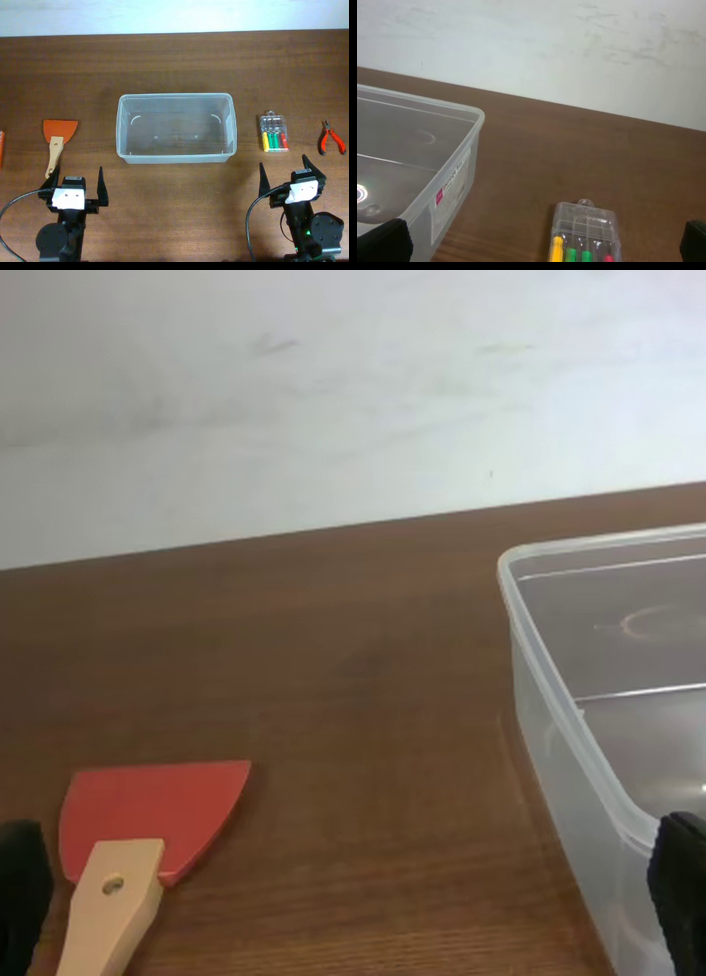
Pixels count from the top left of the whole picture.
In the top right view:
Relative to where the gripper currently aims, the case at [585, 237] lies 0.042m to the right and 0.161m down.
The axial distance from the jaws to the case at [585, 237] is 0.158m.
